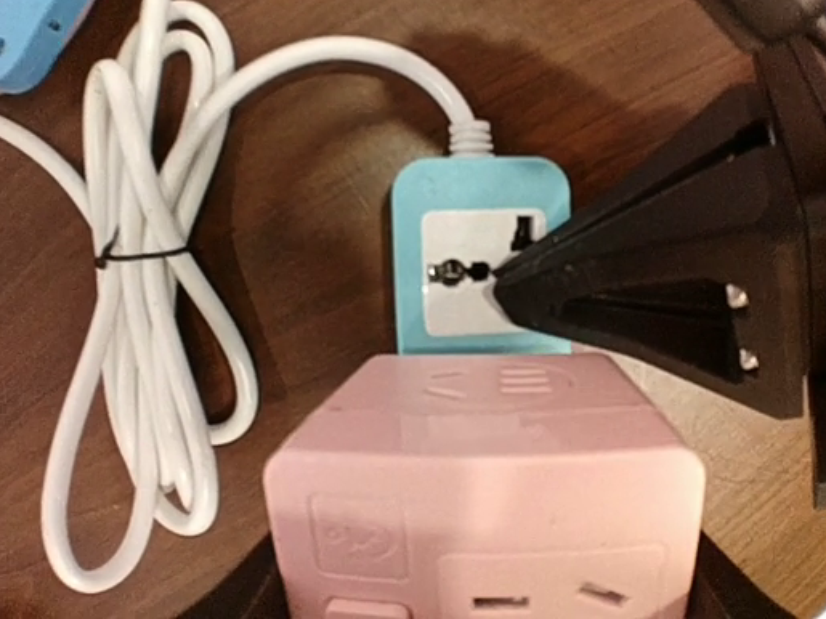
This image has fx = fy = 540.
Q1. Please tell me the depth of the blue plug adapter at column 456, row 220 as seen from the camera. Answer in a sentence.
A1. It's roughly 0.142 m from the lens.

